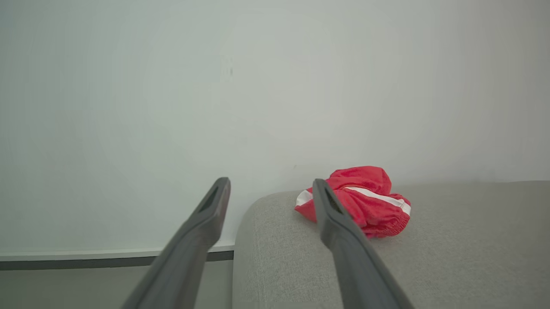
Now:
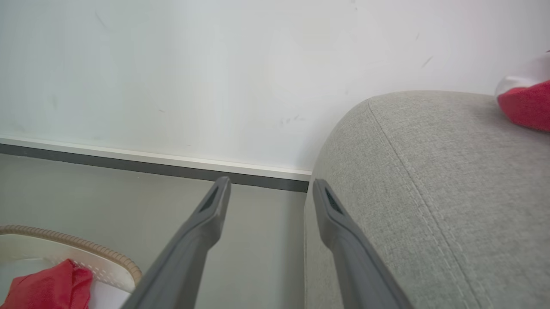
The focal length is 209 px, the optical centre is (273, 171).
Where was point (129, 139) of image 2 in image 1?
[93, 244]
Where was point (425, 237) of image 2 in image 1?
[255, 280]
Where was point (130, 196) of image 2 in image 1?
[96, 293]
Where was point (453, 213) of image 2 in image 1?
[265, 268]
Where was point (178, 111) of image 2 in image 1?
[137, 217]
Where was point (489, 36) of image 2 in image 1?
[324, 148]
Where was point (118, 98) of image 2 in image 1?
[87, 215]
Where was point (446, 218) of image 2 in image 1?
[262, 271]
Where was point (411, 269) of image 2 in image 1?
[250, 295]
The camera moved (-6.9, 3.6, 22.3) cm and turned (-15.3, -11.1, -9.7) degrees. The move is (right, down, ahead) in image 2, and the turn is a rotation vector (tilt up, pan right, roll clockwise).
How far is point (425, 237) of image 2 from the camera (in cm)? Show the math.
Same point in image 1: (255, 280)
Lens distortion: small
Without the rotation = (255, 280) rotated by (15.3, 11.1, 9.7) degrees = (283, 215)
Shift in x = 283 - 425 = -142 px
Pixels from centre = 283 - 273 = 10 px
Depth = (focal length * move right - pixels from centre * move ahead) / shift = (209 * (-6.9) - 10 * 22.3) / (-142) = (-1442.1 - 223) / (-142) = -1665.1 / (-142) = 11.7 cm
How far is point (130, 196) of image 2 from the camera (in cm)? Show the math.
Same point in image 1: (96, 293)
Lens distortion: too large to triangulate
Depth ≈ 51.3 cm
